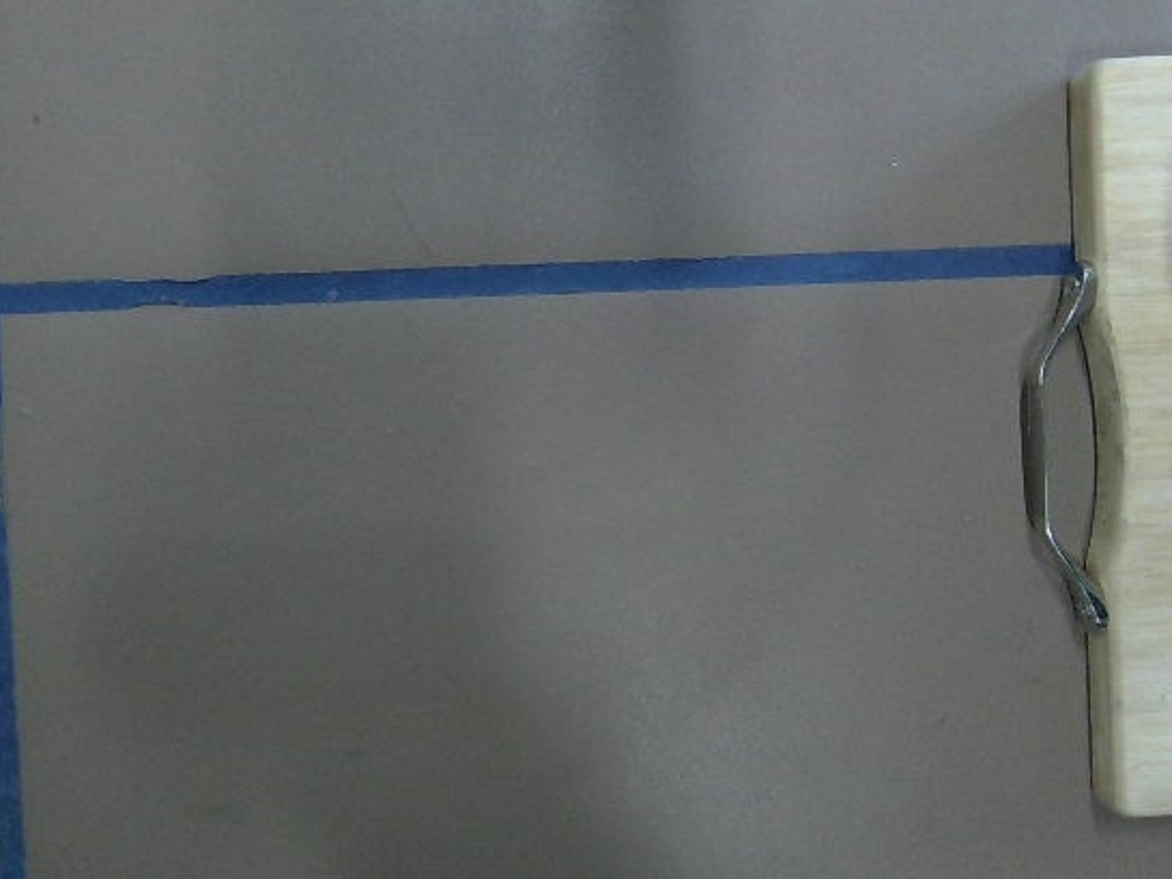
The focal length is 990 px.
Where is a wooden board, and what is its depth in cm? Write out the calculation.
Position in the image: (1158, 123)
Edge pixels: (1159, 59), (1159, 813)
Apparent span = 813 - 59 = 754 px
True span ~ 23.7 cm
Distance from the camera = focal length * true span / apparent span = 990 * 23.7 / 754 = 31.1 cm
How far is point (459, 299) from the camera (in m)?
0.32
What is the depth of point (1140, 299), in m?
0.31
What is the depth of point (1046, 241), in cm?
32.4
